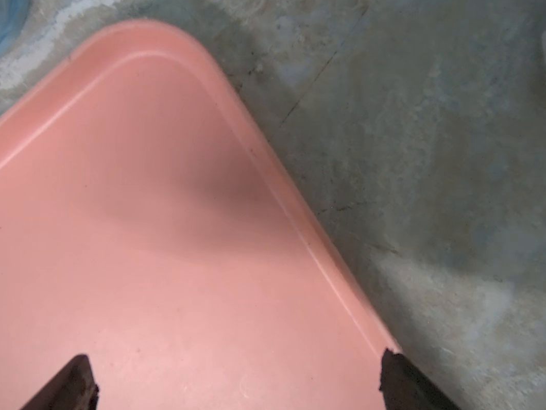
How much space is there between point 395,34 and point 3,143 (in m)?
0.16

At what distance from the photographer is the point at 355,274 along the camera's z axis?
5.47 inches

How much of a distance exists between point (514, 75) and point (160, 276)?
0.476 ft

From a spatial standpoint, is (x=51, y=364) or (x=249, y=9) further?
(x=51, y=364)

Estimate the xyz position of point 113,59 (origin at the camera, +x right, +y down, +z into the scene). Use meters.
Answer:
(-0.062, -0.053, 0.125)

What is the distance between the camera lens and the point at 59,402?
7.6cm

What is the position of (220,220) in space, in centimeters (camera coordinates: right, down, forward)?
(-2.1, 0.6, 13.6)

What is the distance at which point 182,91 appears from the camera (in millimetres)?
128

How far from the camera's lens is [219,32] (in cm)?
12.5

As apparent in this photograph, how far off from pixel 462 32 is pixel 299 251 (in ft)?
0.30

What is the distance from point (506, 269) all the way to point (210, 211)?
108mm

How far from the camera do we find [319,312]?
0.14 meters

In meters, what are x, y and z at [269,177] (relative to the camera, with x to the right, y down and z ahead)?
(-0.002, -0.010, 0.131)

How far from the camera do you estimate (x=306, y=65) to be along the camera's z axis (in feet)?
0.42

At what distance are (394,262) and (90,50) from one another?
137 millimetres

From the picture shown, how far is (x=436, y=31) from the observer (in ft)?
0.41

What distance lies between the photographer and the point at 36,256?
13.8 centimetres

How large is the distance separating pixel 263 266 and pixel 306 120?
54 mm

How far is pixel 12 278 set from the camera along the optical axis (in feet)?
0.46
